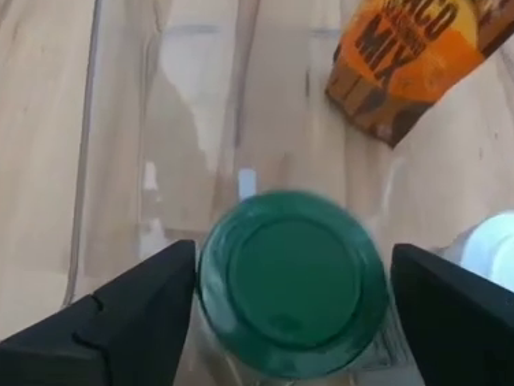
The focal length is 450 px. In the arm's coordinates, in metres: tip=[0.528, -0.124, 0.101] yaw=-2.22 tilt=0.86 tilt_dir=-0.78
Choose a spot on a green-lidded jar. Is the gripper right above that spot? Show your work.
Green-lidded jar: pixel (291, 281)
Spot straight below the gripper: (303, 257)
Offset right in the picture ≈ -0.005 m
Offset up in the picture ≈ -0.009 m
Picture right, in the arm's axes = (cos(yaw), sin(yaw)) = (cos(-2.22), sin(-2.22)) = (-0.605, -0.797)
Picture up, in the arm's axes = (-sin(yaw), cos(yaw)) = (0.797, -0.605)
Move = offset right × picture right + offset up × picture up = -0.005 × (-0.605, -0.797) + (-0.009) × (0.797, -0.605) = (-0.004, 0.009) m
Goal = tip + move = (0.528, -0.124) + (-0.004, 0.009) = (0.524, -0.115) m
Length of the move = √((-0.004)² + 0.009²) = 0.010 m
Lined up (within 0.02 m)? 0.010 < 0.02, so yes
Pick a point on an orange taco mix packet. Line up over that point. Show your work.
Orange taco mix packet: pixel (449, 15)
Spot straight below the gripper: (303, 257)
Offset right in the picture ≈ 0.072 m
Offset up in the picture ≈ 0.115 m
Picture right, in the arm's axes = (cos(yaw), sin(yaw)) = (cos(-2.22), sin(-2.22)) = (-0.605, -0.797)
Picture up, in the arm's axes = (-sin(yaw), cos(yaw)) = (0.797, -0.605)
Move = offset right × picture right + offset up × picture up = 0.072 × (-0.605, -0.797) + 0.115 × (0.797, -0.605) = (0.048, -0.127) m
Goal = tip + move = (0.528, -0.124) + (0.048, -0.127) = (0.576, -0.251) m
Length of the move = √(0.048² + (-0.127)²) = 0.136 m
Lined up before the move (within 0.02 m)? 0.136 ≥ 0.02, so no
